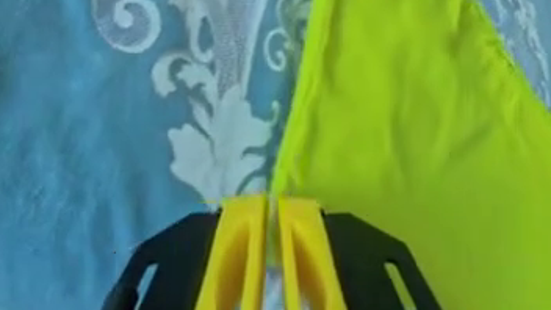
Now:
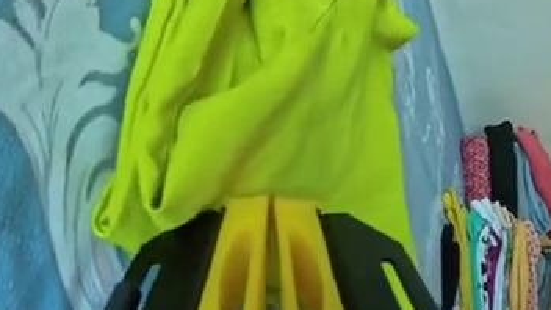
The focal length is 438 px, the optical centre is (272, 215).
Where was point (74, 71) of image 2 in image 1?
[235, 149]
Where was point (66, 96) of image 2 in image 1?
[232, 168]
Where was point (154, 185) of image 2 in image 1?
hidden
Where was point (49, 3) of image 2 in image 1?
[215, 104]
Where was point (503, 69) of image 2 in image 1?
out of view
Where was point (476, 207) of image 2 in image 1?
out of view
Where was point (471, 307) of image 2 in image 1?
out of view
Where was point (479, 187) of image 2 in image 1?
out of view
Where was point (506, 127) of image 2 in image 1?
out of view
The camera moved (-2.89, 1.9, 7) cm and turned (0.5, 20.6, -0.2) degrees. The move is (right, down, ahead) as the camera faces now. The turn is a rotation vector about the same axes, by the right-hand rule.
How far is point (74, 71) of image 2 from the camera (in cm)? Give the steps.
Match in image 1: (235, 149)
Lens distortion: too large to triangulate
Estimated depth ≈ 14.6 cm
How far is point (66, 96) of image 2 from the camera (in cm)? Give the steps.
Match in image 1: (232, 168)
Lens distortion: too large to triangulate
Estimated depth ≈ 14.3 cm
